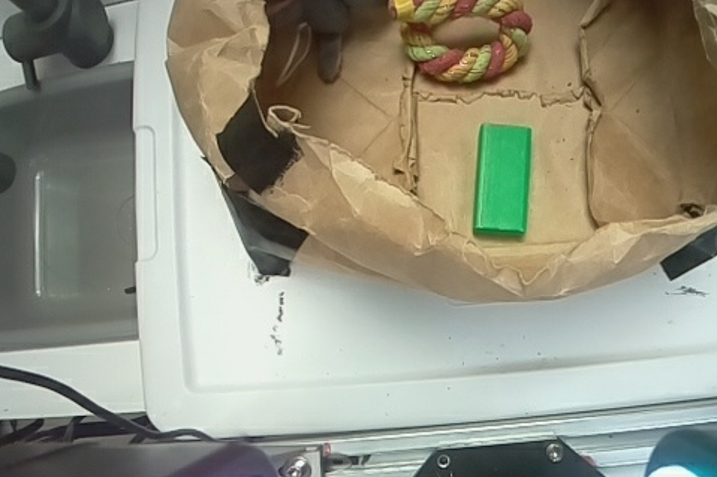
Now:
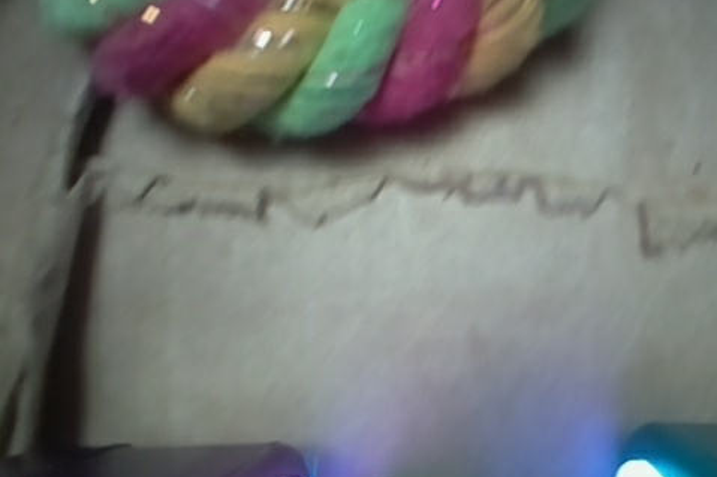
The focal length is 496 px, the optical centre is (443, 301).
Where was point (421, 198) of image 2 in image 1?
[491, 96]
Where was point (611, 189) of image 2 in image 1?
[533, 92]
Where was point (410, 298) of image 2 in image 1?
[491, 117]
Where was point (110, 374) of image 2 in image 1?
[421, 138]
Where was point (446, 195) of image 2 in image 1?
[497, 95]
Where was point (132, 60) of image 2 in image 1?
[437, 66]
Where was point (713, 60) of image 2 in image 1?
[555, 62]
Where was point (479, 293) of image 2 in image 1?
[506, 116]
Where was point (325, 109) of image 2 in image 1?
[474, 76]
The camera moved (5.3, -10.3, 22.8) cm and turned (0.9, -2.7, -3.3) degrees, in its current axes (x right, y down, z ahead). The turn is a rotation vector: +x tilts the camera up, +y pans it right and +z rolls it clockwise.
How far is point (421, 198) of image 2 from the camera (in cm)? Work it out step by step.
Match in image 1: (491, 96)
Lens distortion: small
With the camera's turn undone = (491, 96) rotated by (-0.9, 2.7, 3.3) degrees = (526, 108)
Parallax in x = 526 − 421 = 105 px
Pixels from centre = 526 − 443 = 83 px
Depth = (focal length × move right − pixels from centre × move ahead) ÷ parallax = (496 × 5.3 − 83 × 22.8) ÷ 105 = (2628.8 − 1892.4) ÷ 105 = 736.4 ÷ 105 = 7.0 cm
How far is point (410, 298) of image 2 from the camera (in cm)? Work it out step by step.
Match in image 1: (491, 117)
Lens distortion: small
With the camera's turn undone = (491, 117) rotated by (-0.9, 2.7, 3.3) degrees = (525, 128)
Parallax in y = 128 − 298 = -170 px
Pixels from centre = 128 − 301 = -173 px
Depth = (focal length × move down − pixels from centre × move ahead) ÷ parallax = (496 × (-10.3) − (-173) × 22.8) ÷ (-170) = (-5108.8 − (-3944.4)) ÷ (-170) = -1164.4 ÷ (-170) = 6.8 cm
